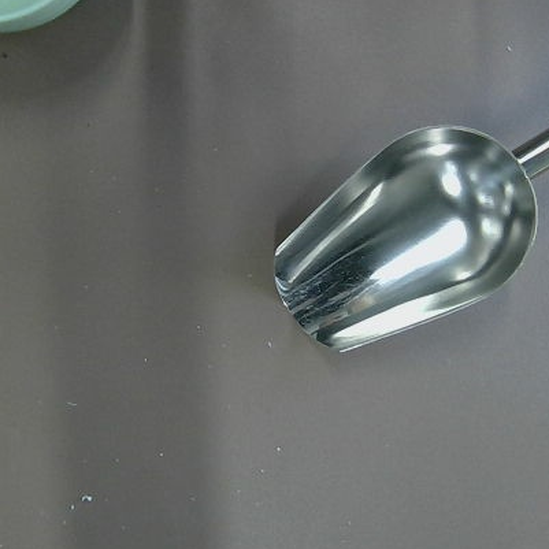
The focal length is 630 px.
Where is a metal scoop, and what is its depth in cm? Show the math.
Position in the image: (427, 230)
Edges: (439, 126), (532, 242)
Size in the image = √((532 − 439)² + (242 − 126)²) = 149 px
Real size ≈ 7.9 cm
Distance = focal length × real size ÷ size in the image = 630 × 7.9 ÷ 149 = 33.4 cm
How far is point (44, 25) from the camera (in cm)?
37.8
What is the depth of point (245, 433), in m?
0.378
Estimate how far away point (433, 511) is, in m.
0.376
